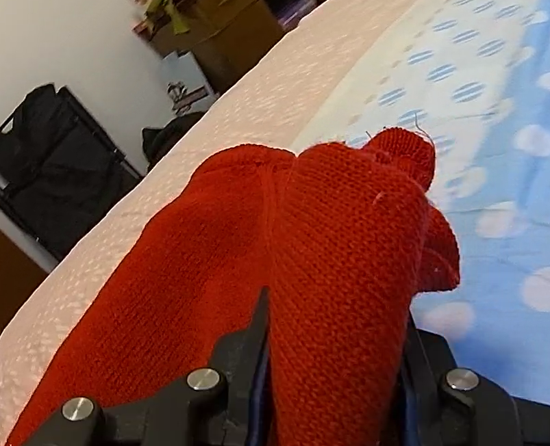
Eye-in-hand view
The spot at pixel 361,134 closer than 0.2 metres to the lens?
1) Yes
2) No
2
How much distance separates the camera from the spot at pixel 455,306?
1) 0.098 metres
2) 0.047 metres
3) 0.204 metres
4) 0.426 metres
3
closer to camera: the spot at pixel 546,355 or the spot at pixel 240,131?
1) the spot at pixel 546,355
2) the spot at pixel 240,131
1
